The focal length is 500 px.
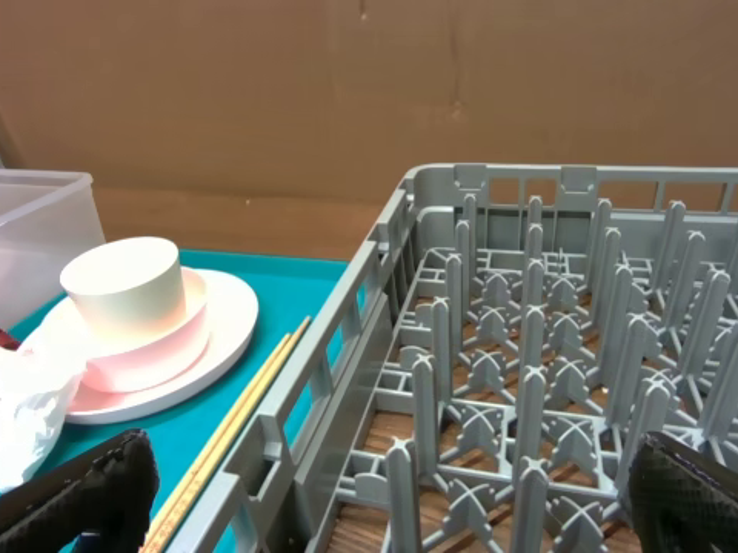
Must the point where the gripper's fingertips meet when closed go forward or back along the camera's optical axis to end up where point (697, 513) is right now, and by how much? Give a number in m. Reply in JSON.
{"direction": "back", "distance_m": 0.022}

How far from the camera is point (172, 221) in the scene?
67.1cm

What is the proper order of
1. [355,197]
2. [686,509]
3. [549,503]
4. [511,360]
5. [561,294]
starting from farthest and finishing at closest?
1. [355,197]
2. [561,294]
3. [511,360]
4. [549,503]
5. [686,509]

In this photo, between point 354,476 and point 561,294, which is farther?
point 561,294

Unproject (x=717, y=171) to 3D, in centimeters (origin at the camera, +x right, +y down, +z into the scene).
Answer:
(28.3, -8.5, 38.9)

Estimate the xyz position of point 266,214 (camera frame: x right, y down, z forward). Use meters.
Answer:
(-0.134, -0.082, 0.663)

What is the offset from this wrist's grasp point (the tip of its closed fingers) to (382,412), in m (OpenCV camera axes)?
(0.005, 0.058, 0.243)

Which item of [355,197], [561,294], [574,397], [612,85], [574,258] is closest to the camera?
[574,397]

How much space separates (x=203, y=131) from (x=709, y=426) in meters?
0.685

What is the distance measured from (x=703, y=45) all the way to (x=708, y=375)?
1.103ft

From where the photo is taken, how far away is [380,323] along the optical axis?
0.347 meters

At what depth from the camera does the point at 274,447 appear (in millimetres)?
211

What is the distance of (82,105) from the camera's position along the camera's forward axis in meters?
0.788

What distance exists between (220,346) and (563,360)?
0.255 m

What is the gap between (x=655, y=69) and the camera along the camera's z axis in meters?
0.481

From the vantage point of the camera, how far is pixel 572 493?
9.85 inches

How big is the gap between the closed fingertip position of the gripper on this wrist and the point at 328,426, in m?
0.168

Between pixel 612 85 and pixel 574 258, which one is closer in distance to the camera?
pixel 574 258

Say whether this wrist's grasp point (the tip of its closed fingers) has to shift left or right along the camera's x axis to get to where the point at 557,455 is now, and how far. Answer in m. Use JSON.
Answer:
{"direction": "right", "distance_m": 0.101}

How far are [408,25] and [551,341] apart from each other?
38.5 cm

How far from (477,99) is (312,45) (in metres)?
0.208

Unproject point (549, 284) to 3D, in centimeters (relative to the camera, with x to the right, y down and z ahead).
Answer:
(15.7, 0.7, 42.5)

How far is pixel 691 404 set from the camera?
30.2cm

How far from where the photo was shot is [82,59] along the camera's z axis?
29.28 inches

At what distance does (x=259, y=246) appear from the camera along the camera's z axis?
581mm

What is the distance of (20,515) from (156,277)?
0.950 feet
